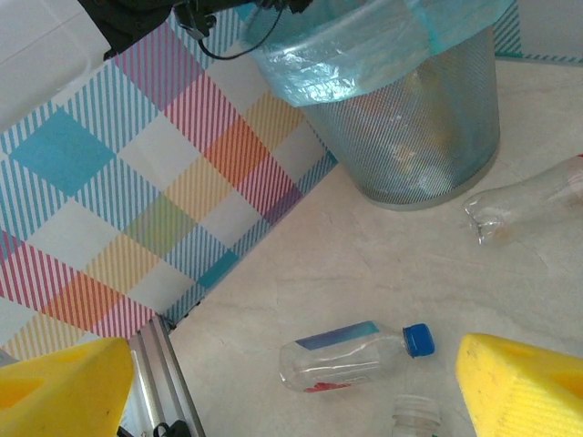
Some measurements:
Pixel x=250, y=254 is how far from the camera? 24.1 in
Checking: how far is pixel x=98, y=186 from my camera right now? 20.1 in
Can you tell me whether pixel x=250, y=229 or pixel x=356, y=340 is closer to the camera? Pixel x=356, y=340
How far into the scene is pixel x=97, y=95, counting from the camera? 18.1 in
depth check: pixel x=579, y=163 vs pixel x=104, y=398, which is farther Pixel x=579, y=163
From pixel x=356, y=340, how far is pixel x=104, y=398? 12.9 in
